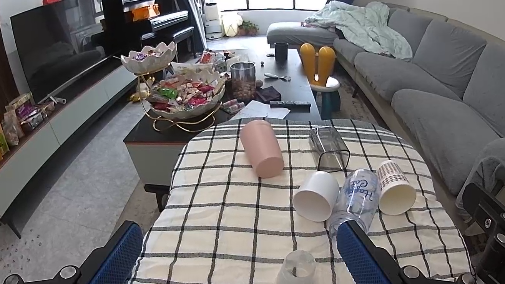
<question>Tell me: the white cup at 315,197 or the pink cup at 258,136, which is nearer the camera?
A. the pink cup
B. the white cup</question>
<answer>B. the white cup</answer>
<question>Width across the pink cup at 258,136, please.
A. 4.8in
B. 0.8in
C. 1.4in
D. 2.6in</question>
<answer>D. 2.6in</answer>
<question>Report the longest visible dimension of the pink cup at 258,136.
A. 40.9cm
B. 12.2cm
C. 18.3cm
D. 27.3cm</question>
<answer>B. 12.2cm</answer>
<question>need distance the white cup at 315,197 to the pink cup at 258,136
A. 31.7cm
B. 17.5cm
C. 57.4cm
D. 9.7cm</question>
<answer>B. 17.5cm</answer>
